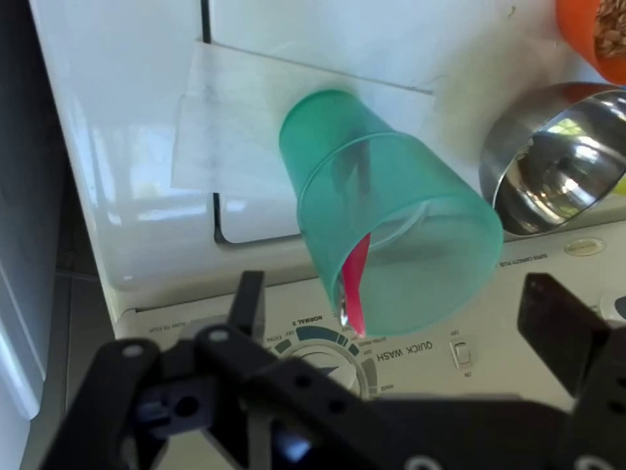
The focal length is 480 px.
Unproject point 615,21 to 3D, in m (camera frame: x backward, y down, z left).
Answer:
(-0.325, -0.142, -0.201)

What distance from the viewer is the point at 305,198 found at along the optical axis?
25.0 cm

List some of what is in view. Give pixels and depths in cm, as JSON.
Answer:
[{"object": "green cup", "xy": [402, 176], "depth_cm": 21.4}, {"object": "shiny strip", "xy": [343, 307], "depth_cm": 20.6}, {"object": "pink utensil", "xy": [357, 281], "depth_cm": 21.8}]

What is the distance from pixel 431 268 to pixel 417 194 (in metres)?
0.070

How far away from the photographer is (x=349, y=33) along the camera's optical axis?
0.289 m

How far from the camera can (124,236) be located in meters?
0.322

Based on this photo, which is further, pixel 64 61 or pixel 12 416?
pixel 12 416

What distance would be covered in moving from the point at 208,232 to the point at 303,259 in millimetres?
84

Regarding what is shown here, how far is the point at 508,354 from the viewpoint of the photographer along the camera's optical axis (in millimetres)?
392

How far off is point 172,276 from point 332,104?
175 mm

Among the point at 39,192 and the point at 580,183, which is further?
the point at 39,192

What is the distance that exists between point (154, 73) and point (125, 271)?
0.472 feet

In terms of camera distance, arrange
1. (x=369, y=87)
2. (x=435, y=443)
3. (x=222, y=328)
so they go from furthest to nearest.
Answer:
1. (x=369, y=87)
2. (x=222, y=328)
3. (x=435, y=443)

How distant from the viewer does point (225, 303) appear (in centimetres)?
35.4

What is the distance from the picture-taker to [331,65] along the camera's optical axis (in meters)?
0.297

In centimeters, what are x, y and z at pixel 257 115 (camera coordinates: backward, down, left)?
(-30.1, -7.6, 3.5)

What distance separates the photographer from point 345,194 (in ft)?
0.731

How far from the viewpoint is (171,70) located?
0.269m
